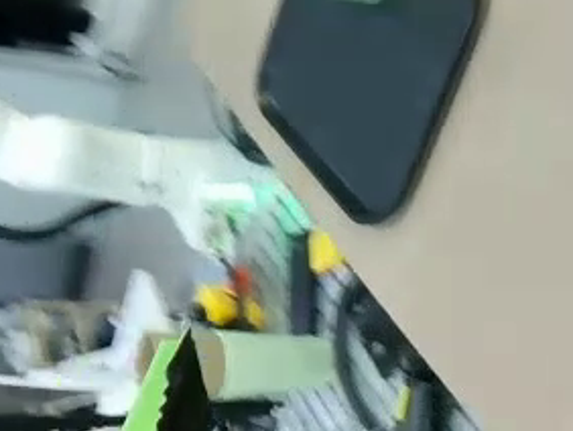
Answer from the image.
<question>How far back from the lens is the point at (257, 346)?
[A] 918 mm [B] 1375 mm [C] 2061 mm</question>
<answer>A</answer>
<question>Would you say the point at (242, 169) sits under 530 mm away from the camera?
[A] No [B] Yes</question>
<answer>A</answer>
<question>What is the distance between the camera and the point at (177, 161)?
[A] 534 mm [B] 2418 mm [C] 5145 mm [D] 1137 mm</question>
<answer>D</answer>
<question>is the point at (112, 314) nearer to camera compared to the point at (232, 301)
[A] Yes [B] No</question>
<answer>B</answer>
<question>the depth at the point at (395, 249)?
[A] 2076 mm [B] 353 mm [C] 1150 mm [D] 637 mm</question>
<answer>D</answer>
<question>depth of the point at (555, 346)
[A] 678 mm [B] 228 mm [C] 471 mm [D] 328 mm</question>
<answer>C</answer>
